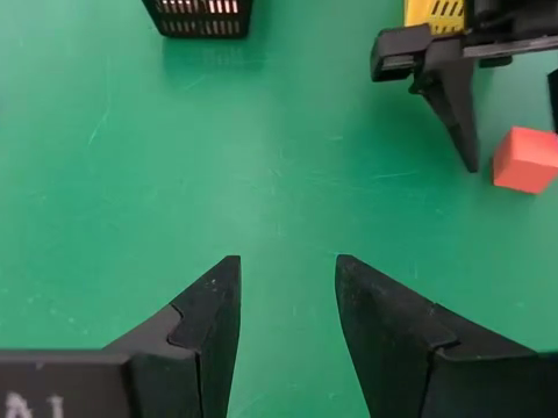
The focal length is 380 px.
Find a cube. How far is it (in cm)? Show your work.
Pixel: (553, 157)
Edge pixels: (523, 190), (534, 130)
Apparent size = sqrt((534 - 523)^2 + (190 - 130)^2) = 61 px
True size ≈ 4.1 cm
Distance from the camera = focal length * true size / apparent size = 380 * 4.1 / 61 = 25.5 cm
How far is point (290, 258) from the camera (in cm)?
24.2
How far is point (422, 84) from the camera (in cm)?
26.5
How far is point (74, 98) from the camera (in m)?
0.329
